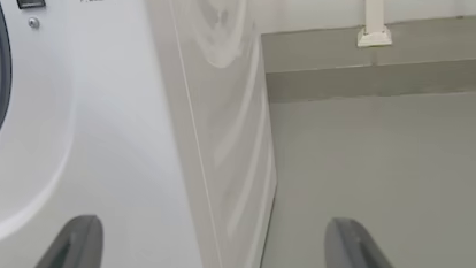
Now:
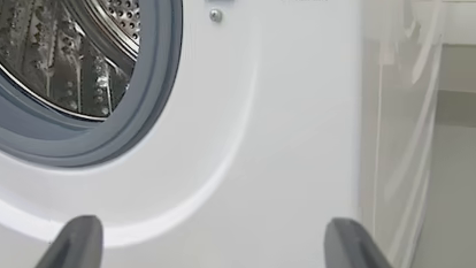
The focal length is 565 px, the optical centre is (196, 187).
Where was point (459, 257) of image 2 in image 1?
[309, 211]
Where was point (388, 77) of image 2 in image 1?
[189, 58]
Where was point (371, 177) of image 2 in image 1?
[192, 144]
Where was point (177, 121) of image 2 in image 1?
[21, 120]
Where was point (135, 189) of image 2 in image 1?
out of view
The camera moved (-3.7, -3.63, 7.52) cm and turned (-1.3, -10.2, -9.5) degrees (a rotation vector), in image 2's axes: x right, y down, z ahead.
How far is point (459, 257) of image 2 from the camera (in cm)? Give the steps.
In image 1: (309, 211)
Lens distortion: small
Corrected for the turn = (309, 211) rotated by (1.3, 10.2, 9.5) degrees = (413, 227)
Disparity in x = 413 - 459 = -46 px
Pixels from centre = 413 - 196 = 217 px
Depth = (focal length · move right - pixels from centre · move ahead) / disparity = (565 · (-3.7) - 217 · 7.52) / (-46) = (-2090.5 - 1631.84) / (-46) = -3722.34 / (-46) = 80.9 cm
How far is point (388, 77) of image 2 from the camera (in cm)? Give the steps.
In image 1: (189, 58)
Lens distortion: small
Corrected for the turn = (189, 58) rotated by (1.3, 10.2, 9.5) degrees = (313, 51)
Disparity in x = 313 - 388 = -75 px
Pixels from centre = 313 - 196 = 117 px
Depth = (focal length · move right - pixels from centre · move ahead) / disparity = (565 · (-3.7) - 117 · 7.52) / (-75) = (-2090.5 - 879.84) / (-75) = -2970.34 / (-75) = 39.6 cm
